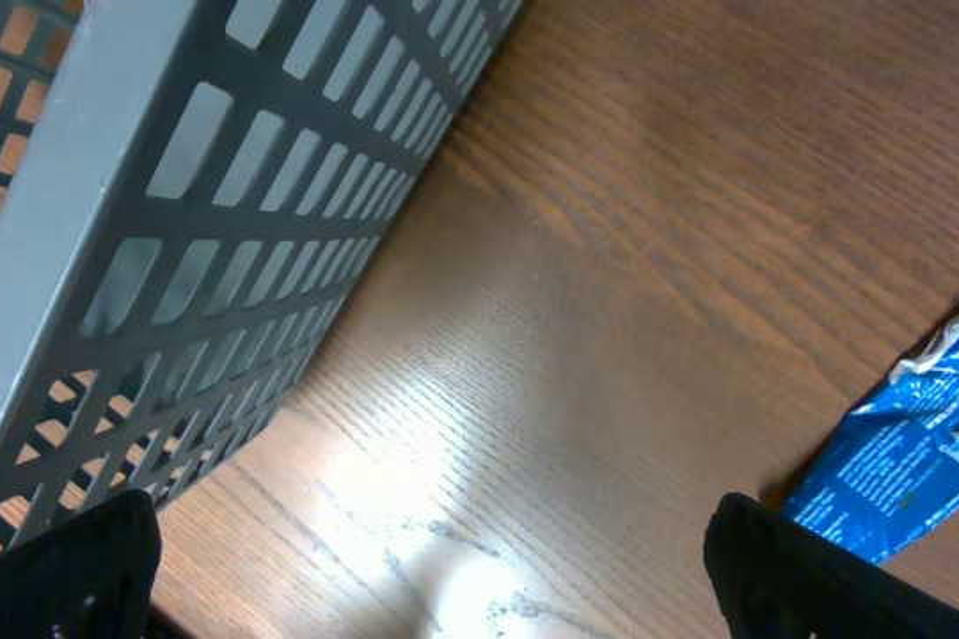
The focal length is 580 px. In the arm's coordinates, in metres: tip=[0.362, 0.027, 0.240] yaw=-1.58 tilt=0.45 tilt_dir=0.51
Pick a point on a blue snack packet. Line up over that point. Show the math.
Blue snack packet: pixel (904, 467)
Going straight down, the gripper lands at: (525, 348)
Error right in the image ≈ 0.183 m
Error up in the image ≈ -0.047 m
Image right, in the arm's axes = (cos(yaw), sin(yaw)) = (cos(-1.58), sin(-1.58)) = (-0.009, -1.000)
Image up, in the arm's axes = (-sin(yaw), cos(yaw)) = (1.000, -0.009)
Move = error right × image right + error up × image up = 0.183 × (-0.009, -1.000) + (-0.047) × (1.000, -0.009) = (-0.049, -0.183) m
New position = tip + move = (0.362, 0.027) + (-0.049, -0.183) = (0.313, -0.156) m
Length of the move = √((-0.049)² + (-0.183)²) = 0.189 m
Lined up already (within 0.02 m)? 0.189 ≥ 0.02, so no
